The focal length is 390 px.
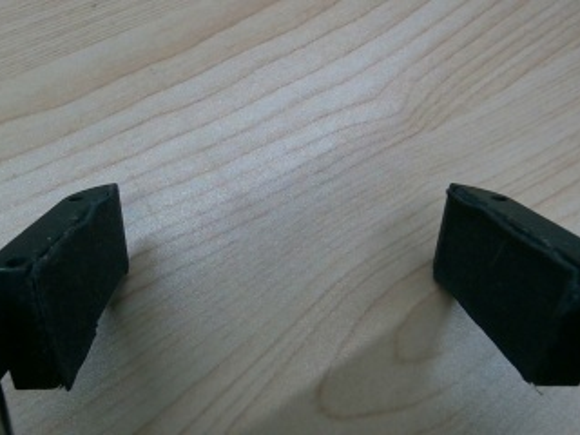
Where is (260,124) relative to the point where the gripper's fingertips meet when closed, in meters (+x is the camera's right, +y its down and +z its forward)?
(-0.004, -0.024, 0.012)

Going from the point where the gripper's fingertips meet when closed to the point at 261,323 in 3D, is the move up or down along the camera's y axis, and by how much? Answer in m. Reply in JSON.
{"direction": "down", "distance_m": 0.031}

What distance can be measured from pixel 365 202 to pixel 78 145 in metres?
0.09

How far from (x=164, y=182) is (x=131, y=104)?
0.03m

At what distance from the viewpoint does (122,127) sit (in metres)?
0.12

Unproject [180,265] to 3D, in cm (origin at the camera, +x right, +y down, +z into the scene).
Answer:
(-2.8, 1.2, 10.0)

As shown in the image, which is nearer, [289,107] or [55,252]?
[55,252]

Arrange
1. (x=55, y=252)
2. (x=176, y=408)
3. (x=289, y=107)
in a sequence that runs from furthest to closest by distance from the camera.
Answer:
(x=289, y=107)
(x=176, y=408)
(x=55, y=252)

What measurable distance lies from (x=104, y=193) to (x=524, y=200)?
11.3cm

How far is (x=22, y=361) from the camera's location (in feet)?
0.20

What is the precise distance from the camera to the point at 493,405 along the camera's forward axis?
0.309 feet

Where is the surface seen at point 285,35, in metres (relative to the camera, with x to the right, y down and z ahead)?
(-0.002, -0.063, 0.136)

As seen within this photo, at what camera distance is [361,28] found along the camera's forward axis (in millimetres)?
140

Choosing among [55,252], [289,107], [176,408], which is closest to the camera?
[55,252]

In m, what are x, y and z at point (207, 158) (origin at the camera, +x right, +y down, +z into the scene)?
(-0.024, -0.017, 0.113)

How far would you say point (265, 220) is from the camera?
0.11m

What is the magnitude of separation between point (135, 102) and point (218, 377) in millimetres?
85

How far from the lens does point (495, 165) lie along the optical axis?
0.399 ft

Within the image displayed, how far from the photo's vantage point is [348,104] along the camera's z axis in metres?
0.13

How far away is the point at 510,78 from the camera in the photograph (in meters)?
0.14

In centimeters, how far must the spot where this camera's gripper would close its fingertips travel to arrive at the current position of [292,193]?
0.7

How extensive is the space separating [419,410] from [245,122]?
3.51 inches

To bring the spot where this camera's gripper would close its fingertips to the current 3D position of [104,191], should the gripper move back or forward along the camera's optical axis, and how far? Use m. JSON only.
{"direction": "back", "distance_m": 0.024}

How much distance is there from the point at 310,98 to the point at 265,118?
0.02 m

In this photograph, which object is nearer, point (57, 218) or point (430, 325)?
point (57, 218)

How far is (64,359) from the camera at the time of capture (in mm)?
64
